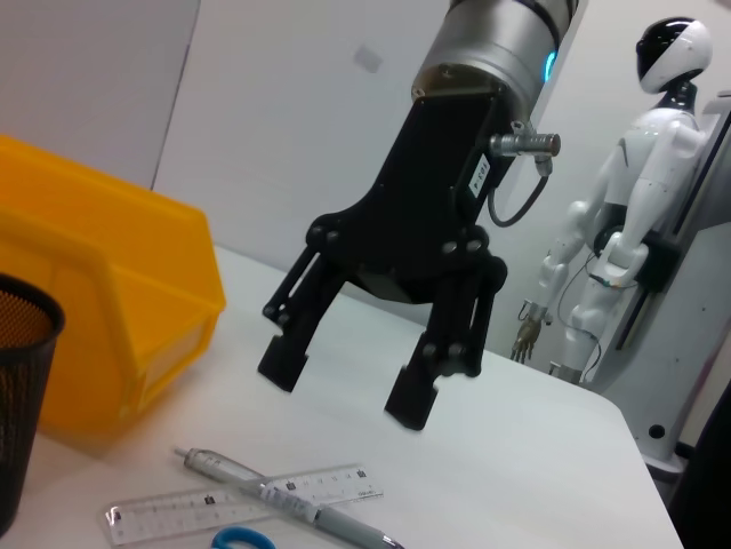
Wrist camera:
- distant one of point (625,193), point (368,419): point (625,193)
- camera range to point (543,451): 0.602m
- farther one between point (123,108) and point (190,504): point (123,108)
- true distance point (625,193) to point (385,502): 1.705m
